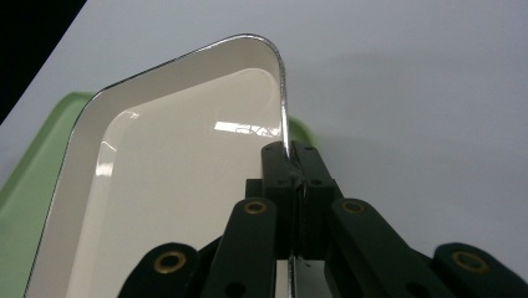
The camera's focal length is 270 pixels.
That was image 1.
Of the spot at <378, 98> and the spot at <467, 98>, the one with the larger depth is the spot at <378, 98>.
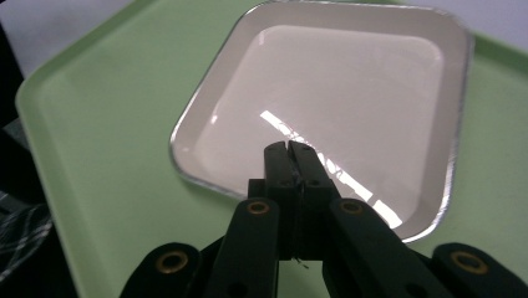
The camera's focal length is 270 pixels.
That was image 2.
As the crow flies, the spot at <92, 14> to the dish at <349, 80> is 29.7 centimetres.
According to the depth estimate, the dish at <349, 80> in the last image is 18.0 centimetres from the camera.
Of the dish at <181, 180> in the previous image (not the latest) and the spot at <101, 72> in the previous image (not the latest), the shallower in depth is the dish at <181, 180> in the previous image (not the latest).
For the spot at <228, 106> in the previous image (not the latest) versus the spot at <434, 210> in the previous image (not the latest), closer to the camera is the spot at <434, 210> in the previous image (not the latest).
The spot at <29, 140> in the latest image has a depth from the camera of 21.0 centimetres.
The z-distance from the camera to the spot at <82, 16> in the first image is 49.3 centimetres.
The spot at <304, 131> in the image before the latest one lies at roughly 16.5 centimetres from the camera.
